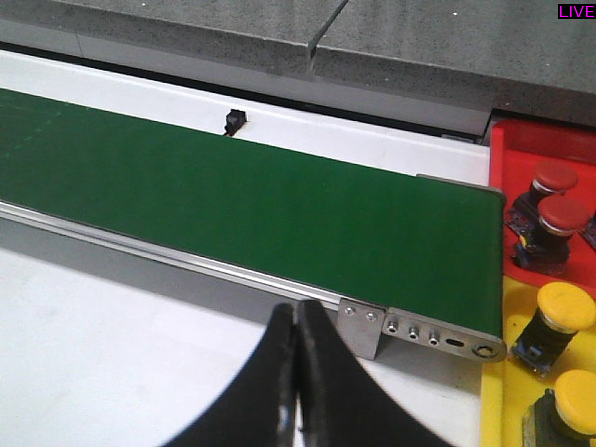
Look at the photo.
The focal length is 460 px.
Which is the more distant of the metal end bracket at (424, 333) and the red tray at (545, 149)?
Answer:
the red tray
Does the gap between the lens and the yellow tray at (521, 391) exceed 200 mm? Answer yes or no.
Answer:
yes
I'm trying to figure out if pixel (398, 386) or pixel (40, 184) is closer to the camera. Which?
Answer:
pixel (398, 386)
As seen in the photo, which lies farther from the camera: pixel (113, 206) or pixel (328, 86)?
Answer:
pixel (328, 86)
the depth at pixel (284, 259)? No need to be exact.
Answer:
348 mm
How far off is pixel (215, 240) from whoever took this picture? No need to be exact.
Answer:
362 mm
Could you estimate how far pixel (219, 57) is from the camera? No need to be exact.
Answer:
600 mm
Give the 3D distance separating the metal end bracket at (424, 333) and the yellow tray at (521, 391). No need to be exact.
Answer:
102 mm
